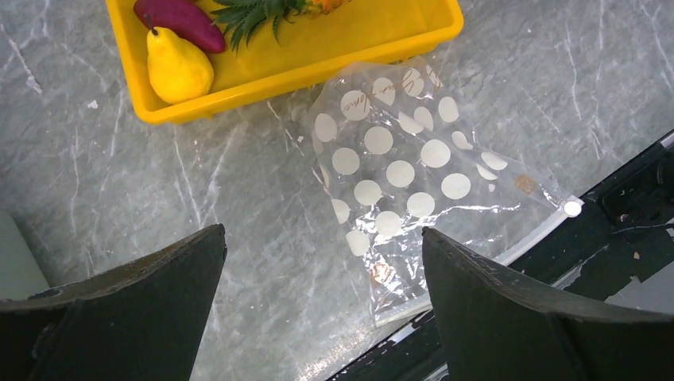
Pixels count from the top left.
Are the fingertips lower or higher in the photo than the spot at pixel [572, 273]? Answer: higher
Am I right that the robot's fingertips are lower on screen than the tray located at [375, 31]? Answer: yes
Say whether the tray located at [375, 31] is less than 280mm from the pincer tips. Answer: no
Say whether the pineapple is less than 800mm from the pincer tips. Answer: yes
